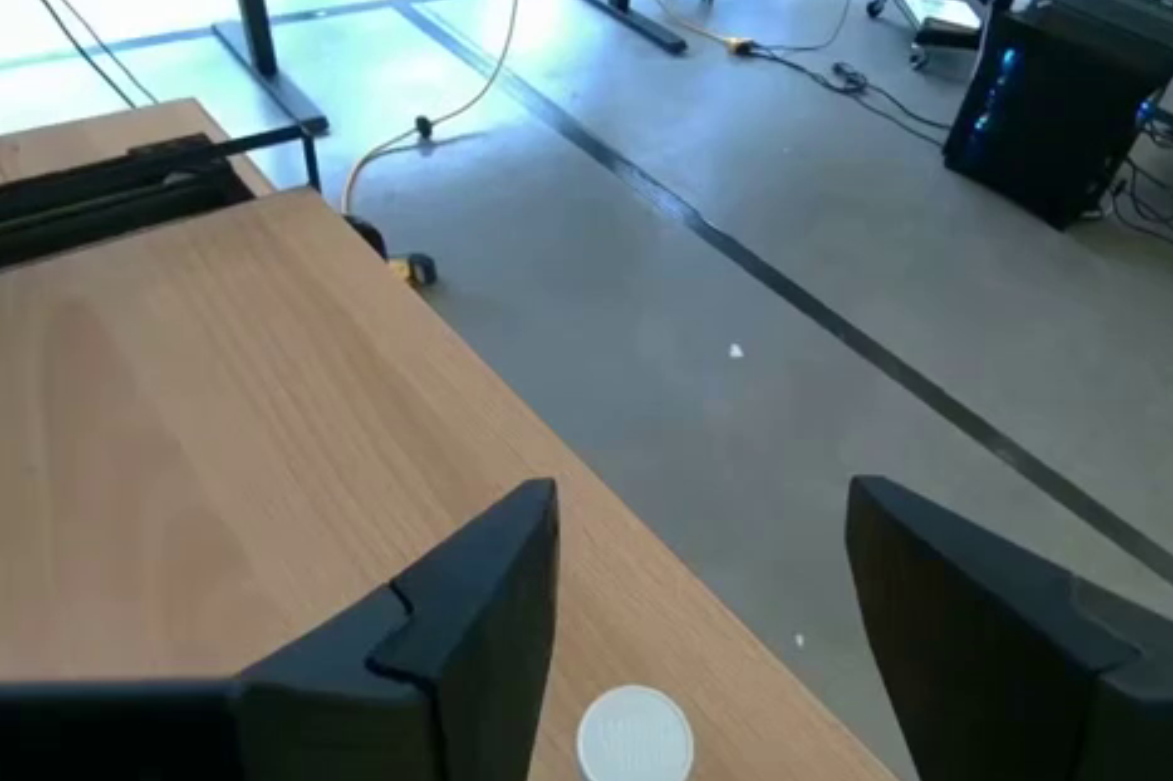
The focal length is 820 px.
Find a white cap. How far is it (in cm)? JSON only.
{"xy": [636, 742], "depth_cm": 17.9}
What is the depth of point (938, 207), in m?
2.462
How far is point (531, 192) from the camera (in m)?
2.247
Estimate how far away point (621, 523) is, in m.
0.293
